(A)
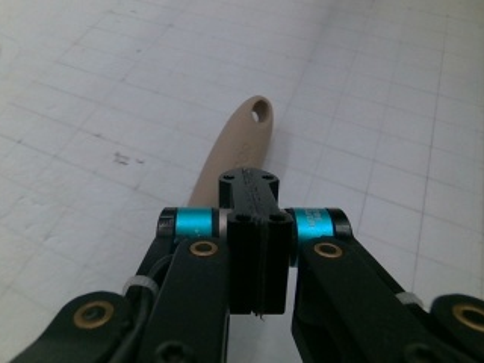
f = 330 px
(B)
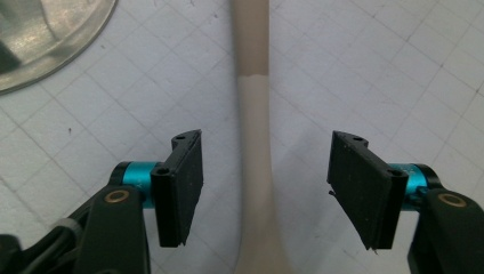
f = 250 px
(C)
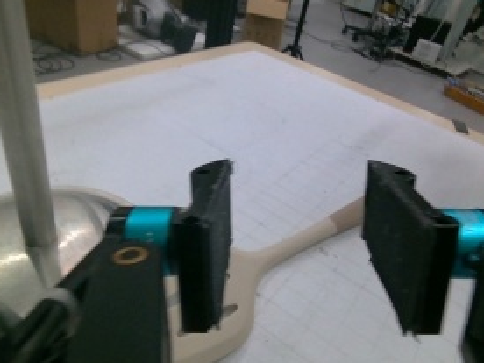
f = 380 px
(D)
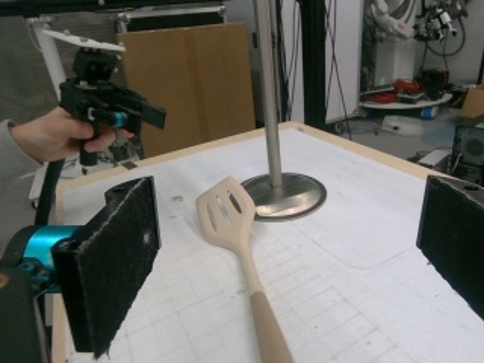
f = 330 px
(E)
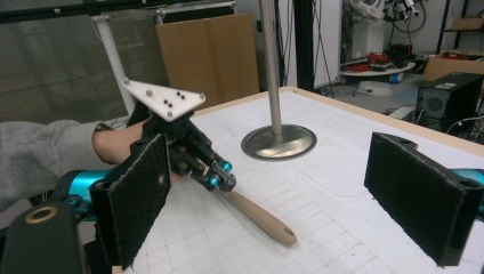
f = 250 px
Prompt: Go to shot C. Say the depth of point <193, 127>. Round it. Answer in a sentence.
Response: Relative to the camera, point <193, 127> sits at a depth of 43 cm.

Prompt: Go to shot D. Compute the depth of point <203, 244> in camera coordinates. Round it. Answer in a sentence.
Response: From the lens, point <203, 244> is about 41 cm away.

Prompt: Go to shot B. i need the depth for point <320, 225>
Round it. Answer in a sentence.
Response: Point <320, 225> appears at a camera distance of 11 cm.

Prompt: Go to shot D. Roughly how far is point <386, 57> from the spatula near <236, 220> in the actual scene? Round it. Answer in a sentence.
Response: Point <386, 57> and the spatula near <236, 220> are 338 cm apart.

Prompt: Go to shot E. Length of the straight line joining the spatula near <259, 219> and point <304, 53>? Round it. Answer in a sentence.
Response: The straight-line distance between the spatula near <259, 219> and point <304, 53> is 143 cm.

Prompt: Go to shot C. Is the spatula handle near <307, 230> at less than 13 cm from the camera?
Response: no

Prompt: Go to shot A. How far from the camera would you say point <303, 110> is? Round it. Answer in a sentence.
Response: The z-distance from the camera to point <303, 110> is 18 cm.

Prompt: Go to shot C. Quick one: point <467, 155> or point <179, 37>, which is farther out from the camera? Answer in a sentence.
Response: Looking at point <179, 37> and point <467, 155>, the one further back is point <179, 37>.

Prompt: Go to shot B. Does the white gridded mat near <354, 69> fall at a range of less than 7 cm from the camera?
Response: no

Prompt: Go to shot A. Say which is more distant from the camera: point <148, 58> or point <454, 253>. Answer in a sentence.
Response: Between point <148, 58> and point <454, 253>, the more distant from the lens is point <148, 58>.

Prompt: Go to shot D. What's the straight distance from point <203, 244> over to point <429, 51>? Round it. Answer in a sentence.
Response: As the crow flies, point <203, 244> to point <429, 51> is 413 cm.

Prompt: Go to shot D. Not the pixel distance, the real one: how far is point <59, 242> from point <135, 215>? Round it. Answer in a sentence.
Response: Going straight from point <59, 242> to point <135, 215> covers 2 cm.

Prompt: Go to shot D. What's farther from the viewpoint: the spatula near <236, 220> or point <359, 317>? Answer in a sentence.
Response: For the spatula near <236, 220> versus point <359, 317>, the deeper object is the spatula near <236, 220>.

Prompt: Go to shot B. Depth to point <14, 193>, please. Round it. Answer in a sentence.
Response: Along the camera's viewing axis, point <14, 193> is 11 cm out.

